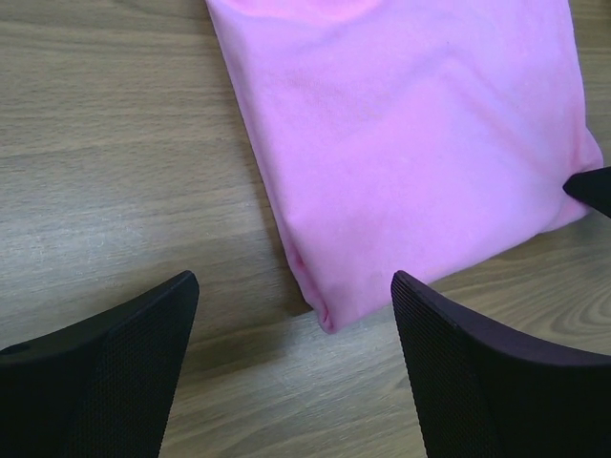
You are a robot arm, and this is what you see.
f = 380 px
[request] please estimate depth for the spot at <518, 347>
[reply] Roughly 7 cm.
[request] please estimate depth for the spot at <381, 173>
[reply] Roughly 20 cm.
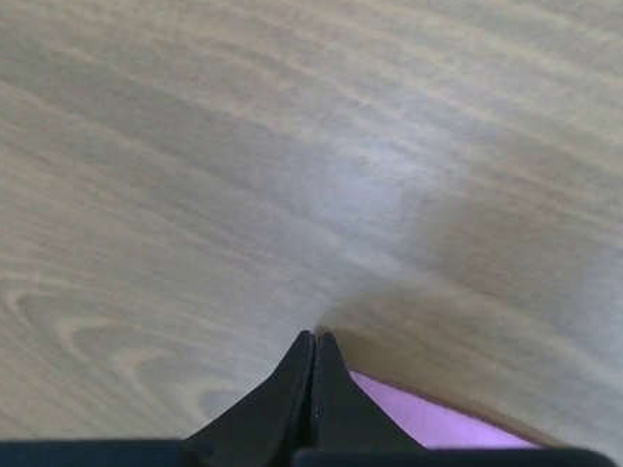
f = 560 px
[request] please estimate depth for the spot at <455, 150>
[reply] Roughly 14 cm.
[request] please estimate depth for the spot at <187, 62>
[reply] Roughly 16 cm.
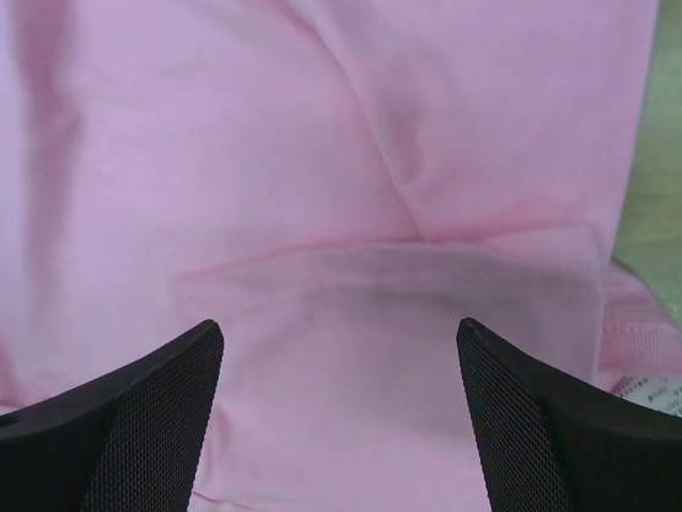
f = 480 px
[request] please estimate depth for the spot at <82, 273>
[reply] Roughly 24 cm.
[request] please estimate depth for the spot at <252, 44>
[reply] Roughly 19 cm.
